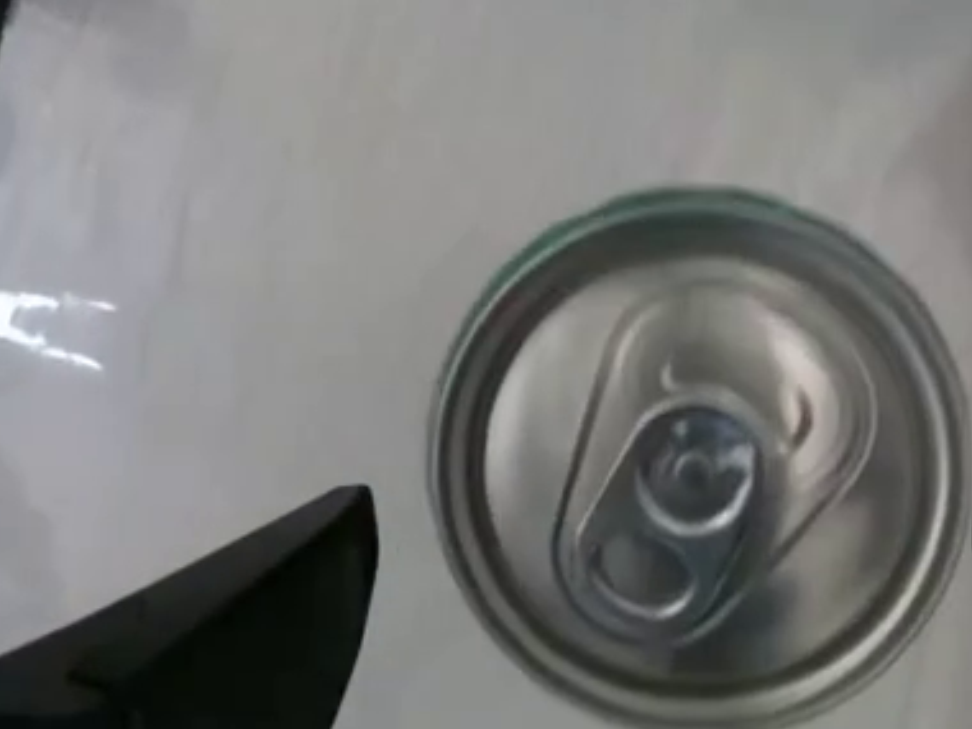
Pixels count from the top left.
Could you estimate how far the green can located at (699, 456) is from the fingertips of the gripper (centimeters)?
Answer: 10.1 cm.
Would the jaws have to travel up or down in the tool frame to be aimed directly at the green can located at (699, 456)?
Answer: Down.
